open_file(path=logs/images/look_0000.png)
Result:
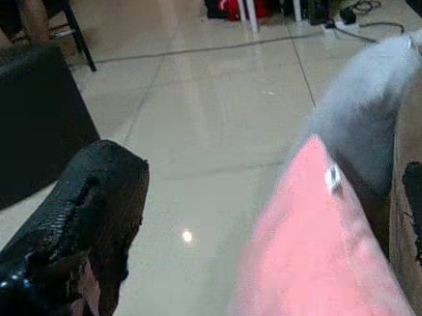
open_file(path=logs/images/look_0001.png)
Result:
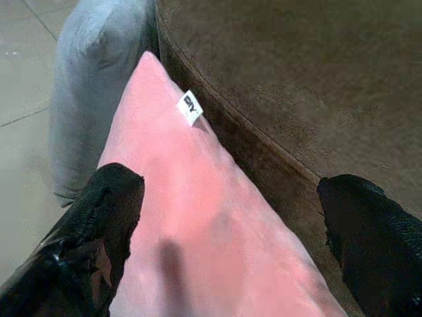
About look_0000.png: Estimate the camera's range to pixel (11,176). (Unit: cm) Approx. 105.0 cm
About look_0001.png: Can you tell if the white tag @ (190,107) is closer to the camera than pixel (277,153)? No
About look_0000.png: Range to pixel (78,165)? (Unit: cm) Approx. 8.4 cm
